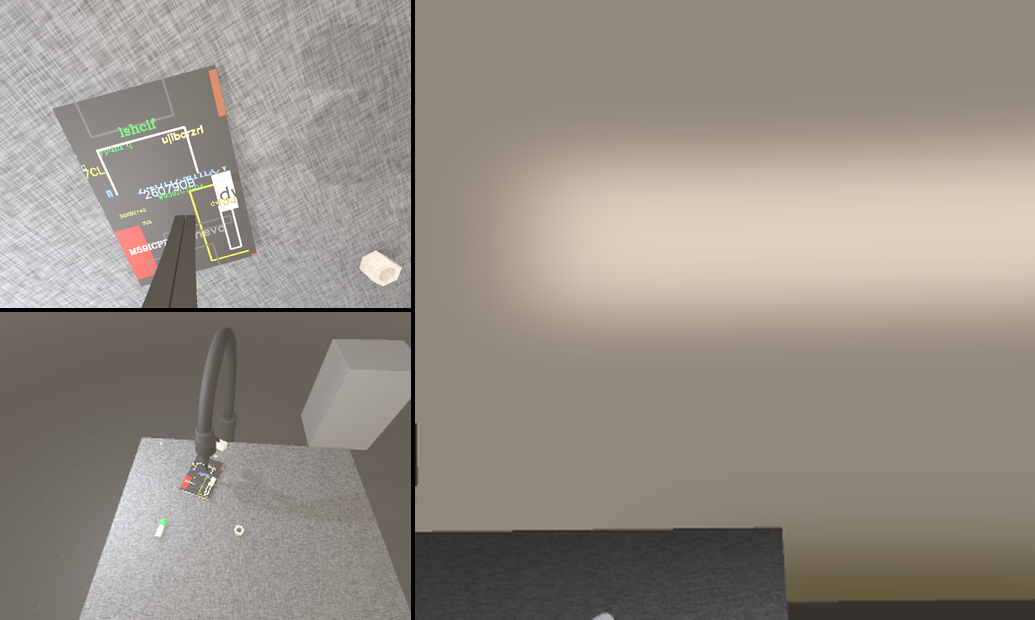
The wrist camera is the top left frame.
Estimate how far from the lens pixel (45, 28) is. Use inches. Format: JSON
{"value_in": 4.7}
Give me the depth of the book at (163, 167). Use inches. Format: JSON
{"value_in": 5.5}
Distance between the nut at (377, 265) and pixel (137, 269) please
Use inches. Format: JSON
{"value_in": 11.0}
